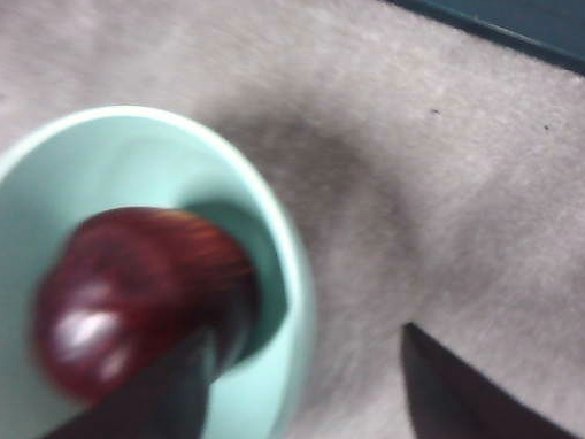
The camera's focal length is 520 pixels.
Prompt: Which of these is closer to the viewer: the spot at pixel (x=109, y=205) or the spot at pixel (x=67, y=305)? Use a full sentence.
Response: In the comparison between the spot at pixel (x=109, y=205) and the spot at pixel (x=67, y=305), the closer to the camera is the spot at pixel (x=67, y=305).

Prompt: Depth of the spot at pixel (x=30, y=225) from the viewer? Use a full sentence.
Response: The spot at pixel (x=30, y=225) appears at a camera distance of 17.3 cm.

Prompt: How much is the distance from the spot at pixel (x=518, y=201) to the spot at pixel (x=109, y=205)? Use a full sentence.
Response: A straight line from the spot at pixel (x=518, y=201) to the spot at pixel (x=109, y=205) would be 13.6 cm long.

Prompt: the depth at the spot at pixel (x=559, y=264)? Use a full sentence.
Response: Along the camera's viewing axis, the spot at pixel (x=559, y=264) is 15.3 cm out.

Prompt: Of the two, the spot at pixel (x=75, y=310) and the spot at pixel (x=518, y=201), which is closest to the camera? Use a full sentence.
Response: Of the spot at pixel (x=75, y=310) and the spot at pixel (x=518, y=201), nearest the camera position is the spot at pixel (x=75, y=310).

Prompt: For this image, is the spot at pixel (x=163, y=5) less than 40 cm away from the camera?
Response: Yes.

